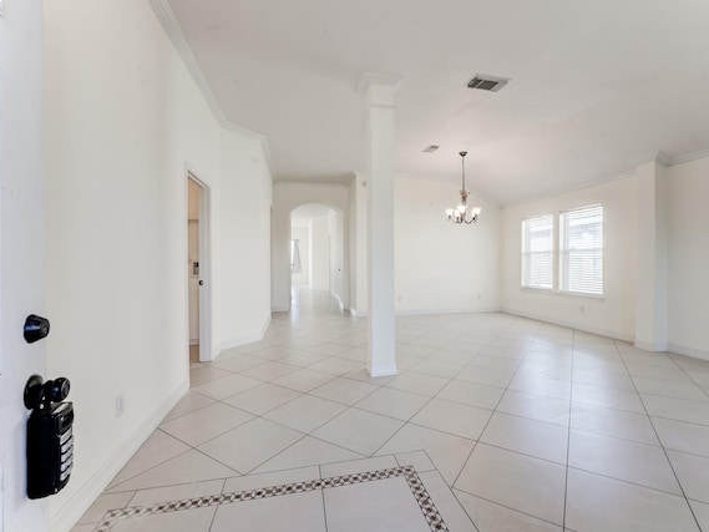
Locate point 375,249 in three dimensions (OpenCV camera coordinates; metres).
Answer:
(0.22, -0.16, 3.31)

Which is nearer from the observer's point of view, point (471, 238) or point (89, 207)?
point (89, 207)

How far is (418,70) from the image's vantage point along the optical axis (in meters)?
3.15

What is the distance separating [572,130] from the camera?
13.8 ft

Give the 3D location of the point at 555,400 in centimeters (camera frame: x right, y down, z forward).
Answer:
(172, 115, 274)

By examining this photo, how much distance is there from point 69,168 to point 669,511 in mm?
3263

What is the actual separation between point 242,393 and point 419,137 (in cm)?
409

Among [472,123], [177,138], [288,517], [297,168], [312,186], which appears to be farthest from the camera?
[312,186]

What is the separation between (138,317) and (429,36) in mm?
3032

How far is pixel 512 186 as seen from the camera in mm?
6369

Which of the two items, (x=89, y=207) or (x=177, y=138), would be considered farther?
(x=177, y=138)

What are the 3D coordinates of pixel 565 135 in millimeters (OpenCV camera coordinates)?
(2877, -1782, 4349)

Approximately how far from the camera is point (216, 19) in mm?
2569

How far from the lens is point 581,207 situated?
541 centimetres

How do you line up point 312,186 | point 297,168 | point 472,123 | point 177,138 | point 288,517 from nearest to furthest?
point 288,517 < point 177,138 < point 472,123 < point 297,168 < point 312,186

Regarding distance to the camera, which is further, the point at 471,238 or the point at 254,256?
the point at 471,238

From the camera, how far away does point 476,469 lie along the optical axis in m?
1.87

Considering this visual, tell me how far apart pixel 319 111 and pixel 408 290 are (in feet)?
13.6

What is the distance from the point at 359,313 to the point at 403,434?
4.57 m

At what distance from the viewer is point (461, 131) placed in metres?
4.59

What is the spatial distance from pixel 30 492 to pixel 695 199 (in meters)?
5.98

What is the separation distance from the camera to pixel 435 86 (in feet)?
11.3

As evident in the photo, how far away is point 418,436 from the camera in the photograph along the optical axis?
2.23 m
